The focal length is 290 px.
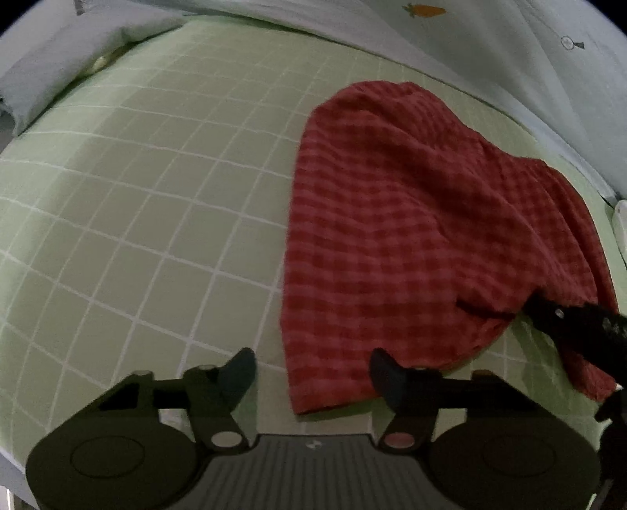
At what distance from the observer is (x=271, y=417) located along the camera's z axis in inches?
5.26

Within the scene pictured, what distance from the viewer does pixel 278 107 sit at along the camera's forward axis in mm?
234

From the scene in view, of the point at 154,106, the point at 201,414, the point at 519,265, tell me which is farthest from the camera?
the point at 154,106

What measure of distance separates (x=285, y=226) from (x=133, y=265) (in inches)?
3.84

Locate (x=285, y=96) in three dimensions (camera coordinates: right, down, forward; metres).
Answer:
(-0.024, -0.177, 0.245)

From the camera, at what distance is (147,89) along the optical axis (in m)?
0.222

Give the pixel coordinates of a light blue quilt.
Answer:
(490, 47)

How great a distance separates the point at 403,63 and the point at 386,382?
0.470 metres

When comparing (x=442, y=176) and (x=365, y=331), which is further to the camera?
(x=442, y=176)

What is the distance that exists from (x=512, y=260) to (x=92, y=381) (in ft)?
0.930

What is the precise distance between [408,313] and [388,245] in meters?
0.046

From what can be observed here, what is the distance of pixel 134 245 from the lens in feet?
0.507

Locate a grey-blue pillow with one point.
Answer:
(51,79)

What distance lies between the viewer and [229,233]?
0.171 metres

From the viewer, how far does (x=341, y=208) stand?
187 mm

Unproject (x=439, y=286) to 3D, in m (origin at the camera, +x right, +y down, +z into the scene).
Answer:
(0.079, 0.006, 0.165)

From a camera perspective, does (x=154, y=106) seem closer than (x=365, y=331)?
No

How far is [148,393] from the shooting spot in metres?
0.075

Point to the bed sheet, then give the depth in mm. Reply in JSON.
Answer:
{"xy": [157, 196], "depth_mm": 171}

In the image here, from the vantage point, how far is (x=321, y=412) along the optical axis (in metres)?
0.140
